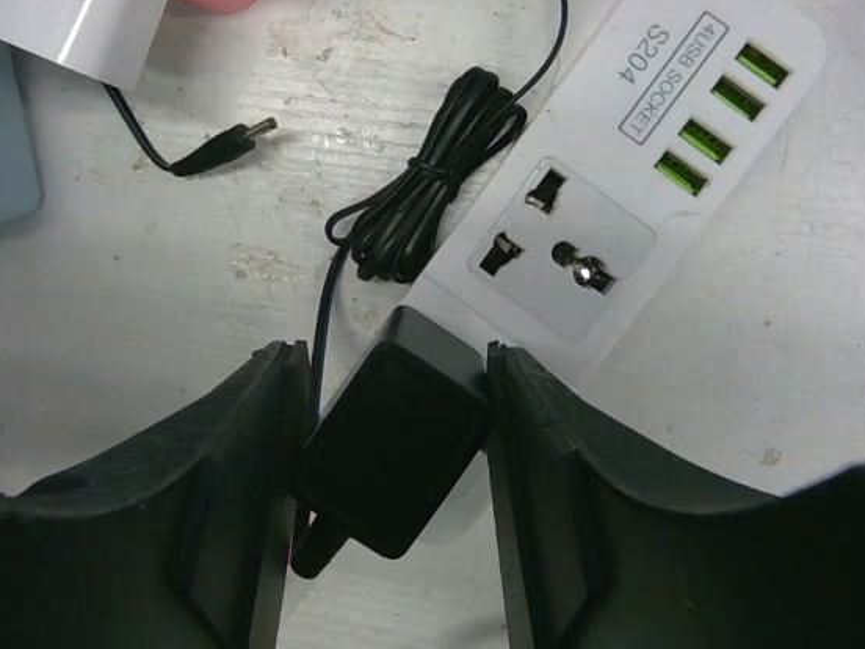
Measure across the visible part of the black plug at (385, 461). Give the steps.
True span ≈ 2.6 cm
Endpoints: (324, 420), (443, 499)
Span in pixels = √((443 - 324)² + (499 - 420)²) = 143 px
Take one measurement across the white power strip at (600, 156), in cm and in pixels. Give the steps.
True span ≈ 4.7 cm
Endpoints: (541, 113), (699, 229)
Span in pixels = √((699 - 541)² + (229 - 113)²) = 196 px
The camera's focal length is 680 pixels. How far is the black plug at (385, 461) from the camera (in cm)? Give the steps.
Depth = focal length × true span / span in pixels = 680 × 2.6 / 143 = 12.4 cm
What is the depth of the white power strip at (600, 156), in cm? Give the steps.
Depth = focal length × true span / span in pixels = 680 × 4.7 / 196 = 16.3 cm
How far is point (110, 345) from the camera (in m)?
0.207
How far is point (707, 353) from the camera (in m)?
0.195
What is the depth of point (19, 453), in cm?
21.2
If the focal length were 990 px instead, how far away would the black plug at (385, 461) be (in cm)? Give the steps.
Depth = focal length × true span / span in pixels = 990 × 2.6 / 143 = 18.0 cm
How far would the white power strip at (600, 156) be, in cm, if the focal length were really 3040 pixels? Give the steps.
Depth = focal length × true span / span in pixels = 3040 × 4.7 / 196 = 72.9 cm
